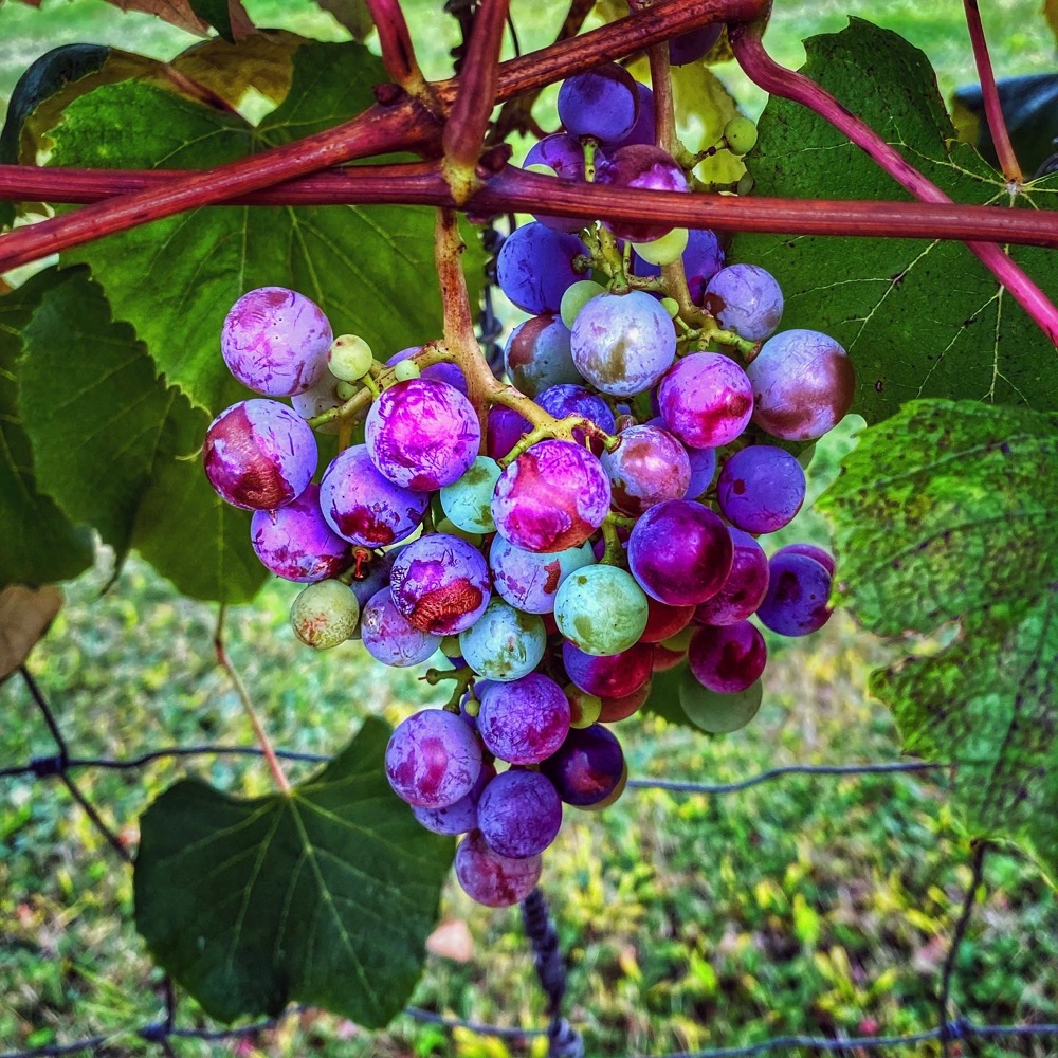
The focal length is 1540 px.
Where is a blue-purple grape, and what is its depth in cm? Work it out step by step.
Pixel: (259, 454)
Opposite edges: (205, 438), (313, 470)
Size in pixels = √((313 − 205)² + (470 − 438)²) = 113 px
Physical size ≈ 1.7 cm
Distance = focal length × physical size ÷ size in pixels = 1540 × 1.7 ÷ 113 = 23.2 cm
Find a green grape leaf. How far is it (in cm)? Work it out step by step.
Pixel: (251, 240)
Opposite edges: (54, 161), (473, 294)
Size in pixels = √((473 − 54)² + (294 − 161)²) = 440 px
Physical size ≈ 7.9 cm
Distance = focal length × physical size ÷ size in pixels = 1540 × 7.9 ÷ 440 = 27.6 cm
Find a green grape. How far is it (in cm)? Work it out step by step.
Pixel: (601, 609)
Opposite edges: (559, 589), (642, 630)
Size in pixels = √((642 − 559)² + (630 − 589)²) = 93 px
Physical size ≈ 1.3 cm
Distance = focal length × physical size ÷ size in pixels = 1540 × 1.3 ÷ 93 = 21.5 cm
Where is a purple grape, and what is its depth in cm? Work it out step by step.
Pixel: (551, 497)
Opposite edges: (498, 530), (601, 466)
Size in pixels = √((601 − 498)² + (530 − 466)²) = 121 px
Physical size ≈ 1.7 cm
Distance = focal length × physical size ÷ size in pixels = 1540 × 1.7 ÷ 121 = 21.6 cm
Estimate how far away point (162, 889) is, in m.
0.34
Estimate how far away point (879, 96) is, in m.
0.25
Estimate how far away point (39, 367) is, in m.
0.30
